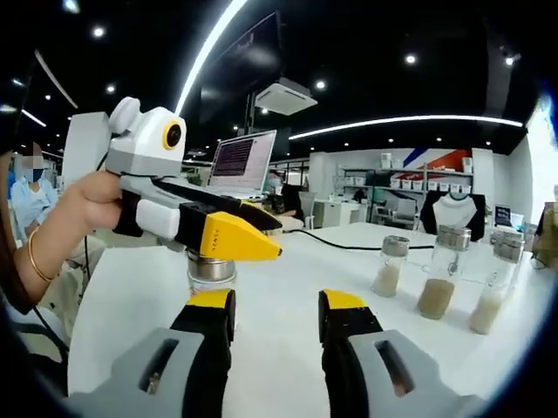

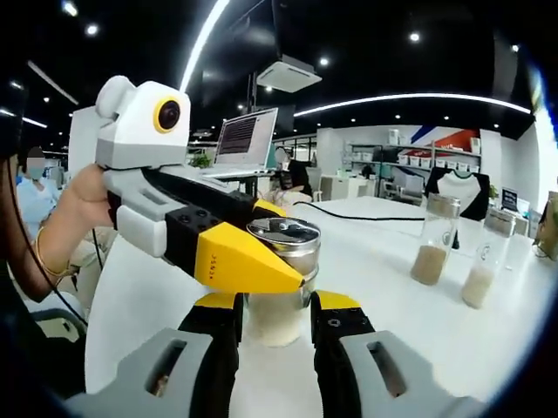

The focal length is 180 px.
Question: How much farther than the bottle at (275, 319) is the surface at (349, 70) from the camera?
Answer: The depth gap between the bottle at (275, 319) and the farther surface at (349, 70) is 2.47 metres.

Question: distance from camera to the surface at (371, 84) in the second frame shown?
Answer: The z-distance from the camera to the surface at (371, 84) in the second frame shown is 2.87 metres.

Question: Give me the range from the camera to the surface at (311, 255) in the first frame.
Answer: The camera sees the surface at (311, 255) in the first frame at a depth of 0.42 metres.

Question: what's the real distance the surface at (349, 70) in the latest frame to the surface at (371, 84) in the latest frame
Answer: The 3D distance between the surface at (349, 70) in the latest frame and the surface at (371, 84) in the latest frame comes to 0.69 metres.

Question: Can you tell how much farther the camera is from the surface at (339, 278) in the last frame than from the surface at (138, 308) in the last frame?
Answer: Subtracting the depth of the surface at (138, 308) in the last frame from that of the surface at (339, 278) in the last frame gives 0.09 metres.

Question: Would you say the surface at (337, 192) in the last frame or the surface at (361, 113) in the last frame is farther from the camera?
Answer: From the camera's viewpoint, the farther of the surface at (337, 192) in the last frame and the surface at (361, 113) in the last frame is the surface at (361, 113) in the last frame.

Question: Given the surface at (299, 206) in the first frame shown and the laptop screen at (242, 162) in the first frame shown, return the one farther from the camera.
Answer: Of the surface at (299, 206) in the first frame shown and the laptop screen at (242, 162) in the first frame shown, the one farther from the camera is the surface at (299, 206) in the first frame shown.

